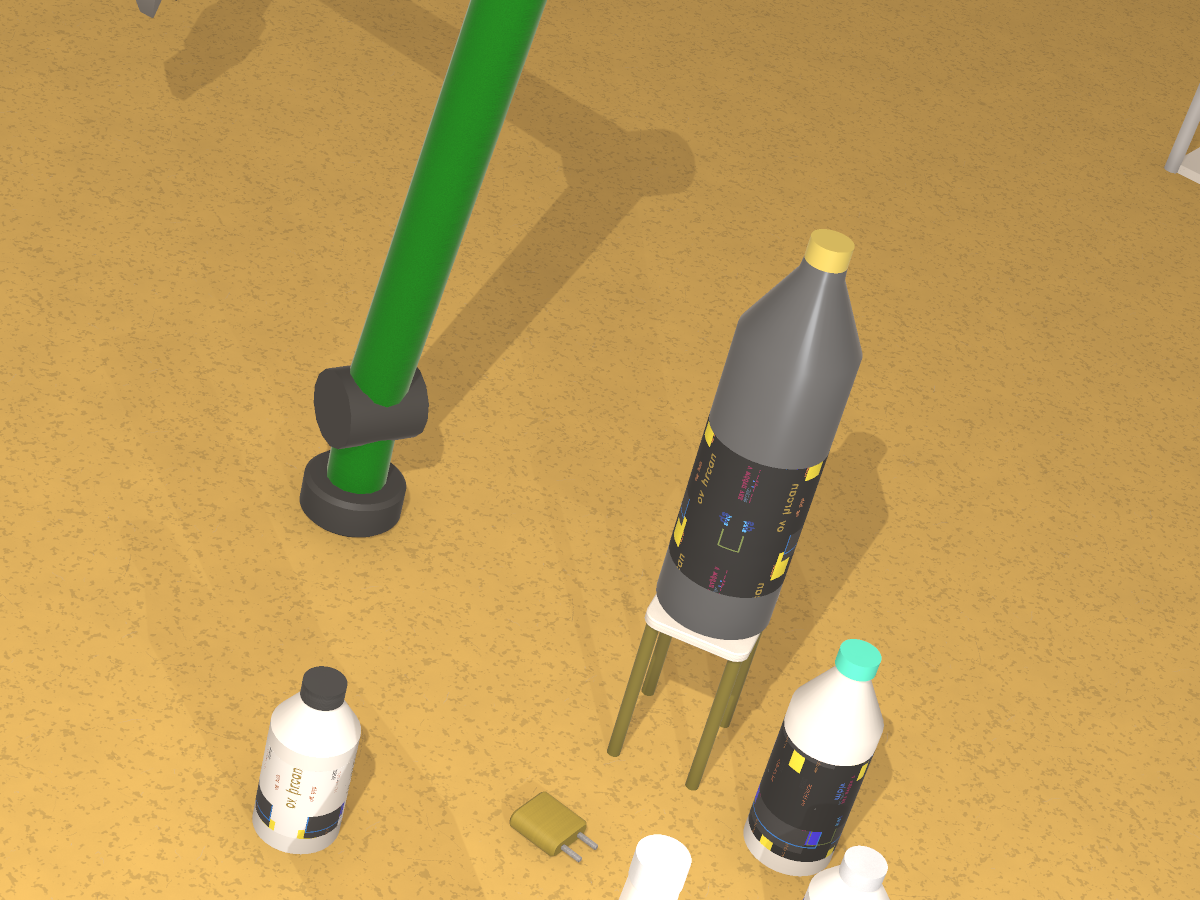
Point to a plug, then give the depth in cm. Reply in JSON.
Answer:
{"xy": [550, 825], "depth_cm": 153.4}

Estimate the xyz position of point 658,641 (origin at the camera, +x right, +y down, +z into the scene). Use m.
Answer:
(0.046, 0.149, 1.673)

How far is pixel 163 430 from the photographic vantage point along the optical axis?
6.043ft

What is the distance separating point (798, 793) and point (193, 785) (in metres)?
0.429

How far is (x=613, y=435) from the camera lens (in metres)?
1.994

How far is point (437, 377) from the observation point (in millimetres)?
2007

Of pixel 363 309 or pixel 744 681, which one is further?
pixel 363 309

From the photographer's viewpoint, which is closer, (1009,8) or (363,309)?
(363,309)

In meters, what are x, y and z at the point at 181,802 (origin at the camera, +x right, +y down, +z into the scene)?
(-0.292, 0.246, 1.494)

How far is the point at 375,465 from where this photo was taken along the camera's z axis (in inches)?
69.29

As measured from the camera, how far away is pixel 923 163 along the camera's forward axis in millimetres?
2647

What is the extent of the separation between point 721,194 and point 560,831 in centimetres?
109.2

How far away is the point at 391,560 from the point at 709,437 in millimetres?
385

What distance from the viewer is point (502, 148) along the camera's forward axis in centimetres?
242.1

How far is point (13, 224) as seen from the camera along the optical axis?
6.747ft

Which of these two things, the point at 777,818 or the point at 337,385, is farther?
the point at 337,385

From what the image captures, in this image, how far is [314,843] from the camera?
147.8cm

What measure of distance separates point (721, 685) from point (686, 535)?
0.121 meters
